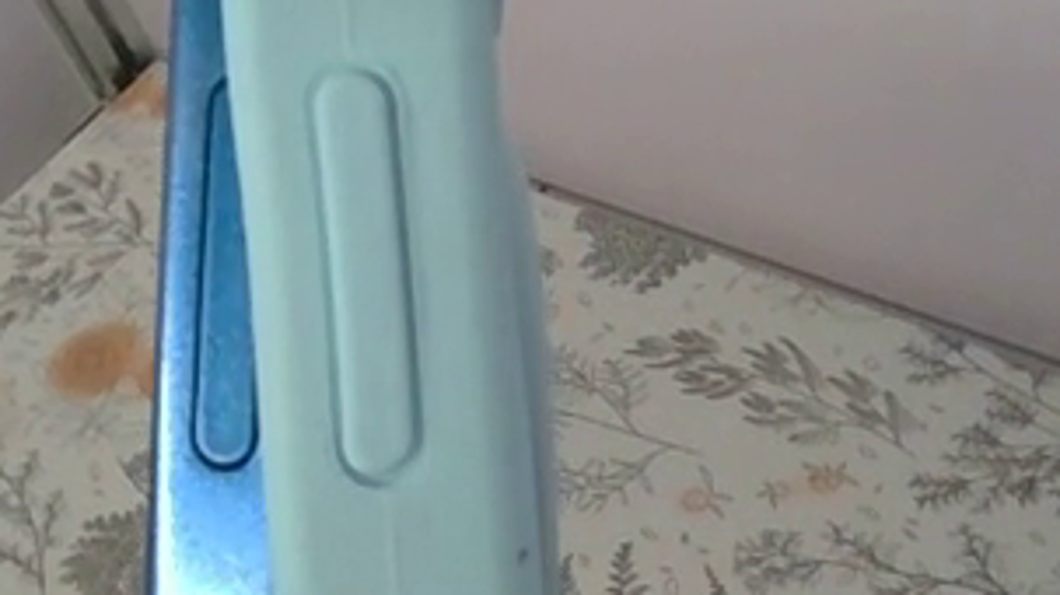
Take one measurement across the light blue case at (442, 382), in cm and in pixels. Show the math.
Actual size ≈ 1.3 cm
Edges: (260, 395), (543, 376)
Size in the image = √((543 - 260)² + (395 - 376)²) = 284 px
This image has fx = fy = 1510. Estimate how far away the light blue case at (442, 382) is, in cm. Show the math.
Distance from the camera = focal length · actual size / size in the image = 1510 · 1.3 / 284 = 6.9 cm
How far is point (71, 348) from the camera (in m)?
0.62
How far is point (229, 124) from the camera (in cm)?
7.2
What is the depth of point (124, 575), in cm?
53.8
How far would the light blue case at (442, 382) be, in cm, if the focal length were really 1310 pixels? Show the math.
Distance from the camera = focal length · actual size / size in the image = 1310 · 1.3 / 284 = 6.0 cm
